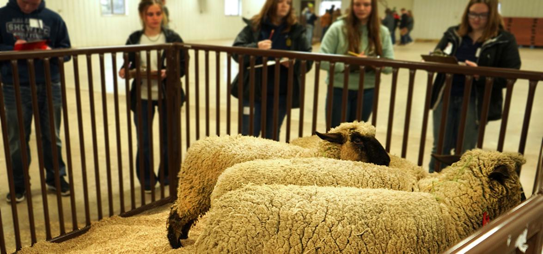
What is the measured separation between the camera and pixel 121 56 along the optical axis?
14.6 meters

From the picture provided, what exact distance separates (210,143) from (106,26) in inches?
704

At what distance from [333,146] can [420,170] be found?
475 mm

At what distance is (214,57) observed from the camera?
15.1m

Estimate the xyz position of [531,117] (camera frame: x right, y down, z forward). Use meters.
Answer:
(4.03, -0.15, 7.43)

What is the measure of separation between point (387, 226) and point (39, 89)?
3.11m

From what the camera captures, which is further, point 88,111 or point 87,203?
point 88,111

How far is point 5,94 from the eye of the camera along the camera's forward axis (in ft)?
11.9

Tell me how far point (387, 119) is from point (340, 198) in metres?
5.69

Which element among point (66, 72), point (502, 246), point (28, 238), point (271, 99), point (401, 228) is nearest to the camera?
point (502, 246)

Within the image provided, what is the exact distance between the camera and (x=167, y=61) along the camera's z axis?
12.4 ft

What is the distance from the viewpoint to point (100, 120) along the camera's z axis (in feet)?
22.9

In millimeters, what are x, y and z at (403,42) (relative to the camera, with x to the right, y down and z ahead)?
(6345, -4063, 23094)

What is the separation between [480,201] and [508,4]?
25270 millimetres

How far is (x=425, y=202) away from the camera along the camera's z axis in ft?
5.56

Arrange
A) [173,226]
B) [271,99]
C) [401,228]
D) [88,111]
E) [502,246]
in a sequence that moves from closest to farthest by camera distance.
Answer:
[502,246] < [401,228] < [173,226] < [271,99] < [88,111]

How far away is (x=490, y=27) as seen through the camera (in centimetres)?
376

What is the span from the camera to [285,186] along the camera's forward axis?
1785 mm

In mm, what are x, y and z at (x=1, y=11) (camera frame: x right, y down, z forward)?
(-2052, -880, 3645)

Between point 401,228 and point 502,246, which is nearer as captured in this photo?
point 502,246

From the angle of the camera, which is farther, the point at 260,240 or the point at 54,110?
the point at 54,110

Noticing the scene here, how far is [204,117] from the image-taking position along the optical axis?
7164 mm

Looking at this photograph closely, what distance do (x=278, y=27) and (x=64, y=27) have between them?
179 centimetres
